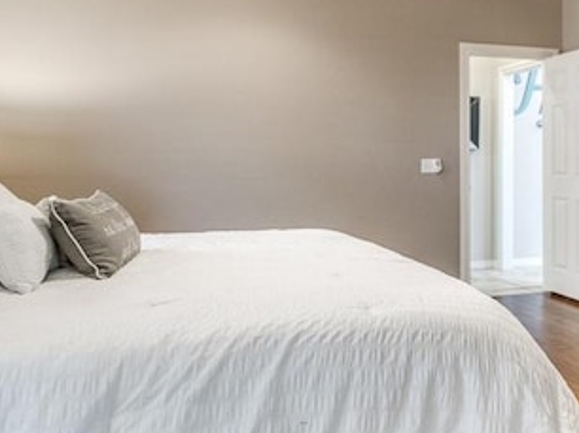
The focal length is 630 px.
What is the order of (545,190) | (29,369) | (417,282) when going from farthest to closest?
(545,190), (417,282), (29,369)

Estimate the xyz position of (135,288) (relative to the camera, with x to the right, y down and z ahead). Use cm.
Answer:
(-38, 18, 174)

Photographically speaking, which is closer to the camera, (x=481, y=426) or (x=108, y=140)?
(x=481, y=426)

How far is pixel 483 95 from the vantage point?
257 inches

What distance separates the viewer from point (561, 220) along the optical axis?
484 cm

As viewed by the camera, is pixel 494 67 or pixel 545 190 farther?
pixel 494 67

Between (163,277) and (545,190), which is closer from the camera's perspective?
(163,277)

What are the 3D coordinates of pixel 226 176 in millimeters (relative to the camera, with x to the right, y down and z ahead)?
(-413, -284, 4495)

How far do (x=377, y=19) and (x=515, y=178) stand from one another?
2.86 meters

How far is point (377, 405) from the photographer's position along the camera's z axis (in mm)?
1312

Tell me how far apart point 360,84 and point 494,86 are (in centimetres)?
256

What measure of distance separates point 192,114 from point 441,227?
2006 millimetres

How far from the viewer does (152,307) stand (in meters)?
1.50

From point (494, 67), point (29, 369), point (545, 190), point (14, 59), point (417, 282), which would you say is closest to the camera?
point (29, 369)

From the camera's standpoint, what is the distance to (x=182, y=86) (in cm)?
442

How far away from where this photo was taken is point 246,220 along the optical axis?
4.54 metres

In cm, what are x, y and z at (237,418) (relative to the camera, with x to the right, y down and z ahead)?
(-9, 38, 129)

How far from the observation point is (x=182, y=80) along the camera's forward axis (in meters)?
4.42

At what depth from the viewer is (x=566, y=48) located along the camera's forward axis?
192 inches

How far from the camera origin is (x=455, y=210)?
4793mm

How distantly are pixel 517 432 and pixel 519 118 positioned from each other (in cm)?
577

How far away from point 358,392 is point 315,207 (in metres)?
3.31

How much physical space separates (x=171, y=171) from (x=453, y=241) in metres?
2.12
